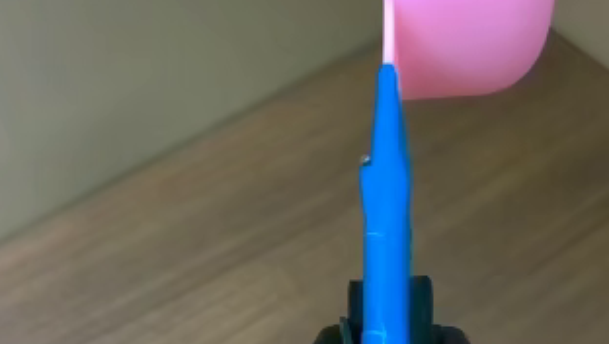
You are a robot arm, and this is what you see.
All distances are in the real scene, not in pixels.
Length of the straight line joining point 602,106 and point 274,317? approximately 30.5 cm
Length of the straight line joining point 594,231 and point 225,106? approximately 30.9 cm
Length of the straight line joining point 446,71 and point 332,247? approximately 34.1 cm
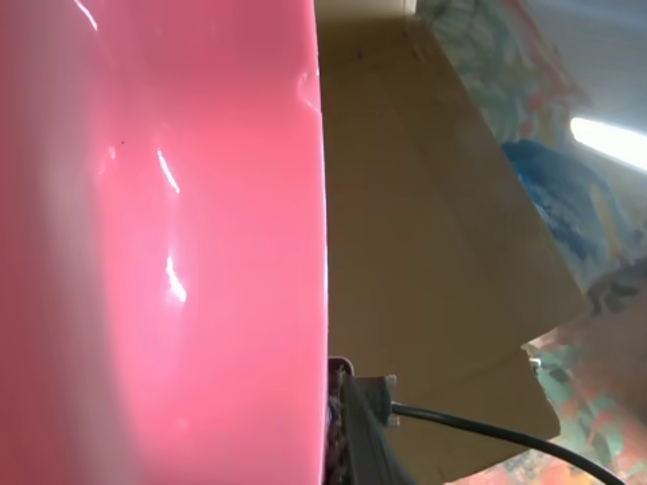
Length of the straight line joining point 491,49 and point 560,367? approximately 156.6 cm
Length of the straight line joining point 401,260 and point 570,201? approximately 164.7 cm
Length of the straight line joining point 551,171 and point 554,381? approximately 96.9 cm
